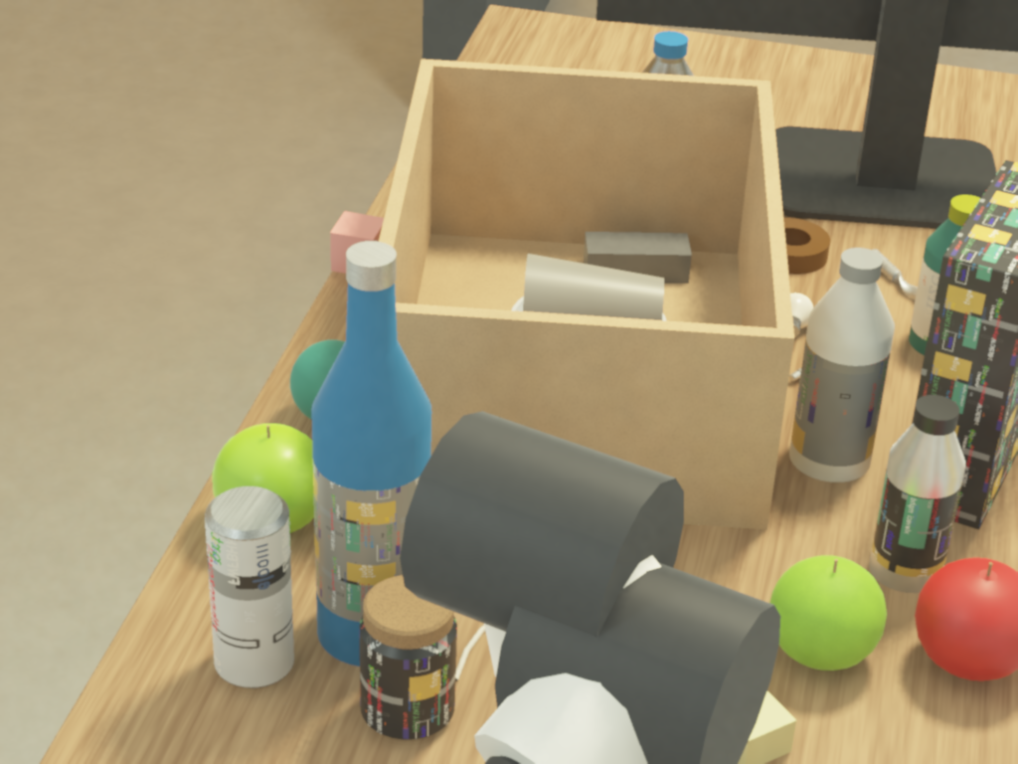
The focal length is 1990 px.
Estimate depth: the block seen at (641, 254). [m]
around 1.73 metres
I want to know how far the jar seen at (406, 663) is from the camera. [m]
around 1.24 metres
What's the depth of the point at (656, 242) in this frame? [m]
around 1.75 metres
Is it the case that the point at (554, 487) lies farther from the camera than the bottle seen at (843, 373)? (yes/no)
no
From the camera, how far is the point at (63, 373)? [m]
around 2.97 metres
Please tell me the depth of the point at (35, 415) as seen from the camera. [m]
around 2.88 metres
